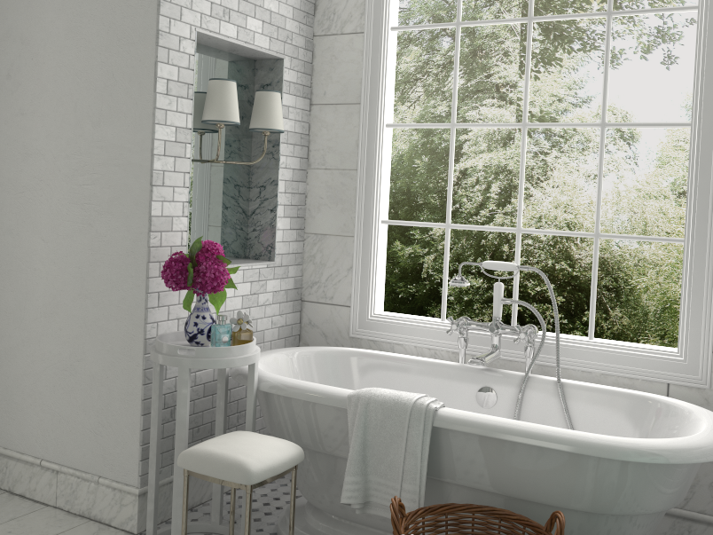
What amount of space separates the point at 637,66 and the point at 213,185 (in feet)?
19.6

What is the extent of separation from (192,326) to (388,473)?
3.30 ft

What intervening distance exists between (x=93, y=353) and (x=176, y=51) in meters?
1.41

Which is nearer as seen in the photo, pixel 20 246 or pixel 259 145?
pixel 20 246

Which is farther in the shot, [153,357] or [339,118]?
[339,118]

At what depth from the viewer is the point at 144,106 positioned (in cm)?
340

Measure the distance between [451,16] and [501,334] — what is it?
6.54 metres

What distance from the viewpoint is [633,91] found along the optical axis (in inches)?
329

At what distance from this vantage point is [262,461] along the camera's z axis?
2.82 metres

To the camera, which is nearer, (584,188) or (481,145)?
(584,188)

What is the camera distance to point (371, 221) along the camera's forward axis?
425 cm

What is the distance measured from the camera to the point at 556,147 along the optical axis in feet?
28.9

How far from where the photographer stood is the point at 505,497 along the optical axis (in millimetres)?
2912

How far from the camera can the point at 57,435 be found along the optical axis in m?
3.77

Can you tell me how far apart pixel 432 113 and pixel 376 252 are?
5.66 meters

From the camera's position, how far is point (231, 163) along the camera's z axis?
158 inches

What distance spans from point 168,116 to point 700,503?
2.90m

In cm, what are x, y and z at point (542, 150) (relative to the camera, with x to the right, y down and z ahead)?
(213, -134, 890)

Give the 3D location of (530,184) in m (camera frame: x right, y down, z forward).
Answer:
(2.01, -0.96, 8.99)

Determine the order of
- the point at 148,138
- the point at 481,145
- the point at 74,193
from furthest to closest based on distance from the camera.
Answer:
the point at 481,145 → the point at 74,193 → the point at 148,138

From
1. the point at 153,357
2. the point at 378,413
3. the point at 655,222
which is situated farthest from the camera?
the point at 655,222

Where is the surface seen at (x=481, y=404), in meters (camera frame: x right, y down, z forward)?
(0.58, 0.63, 3.66)

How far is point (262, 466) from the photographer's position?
2.80m
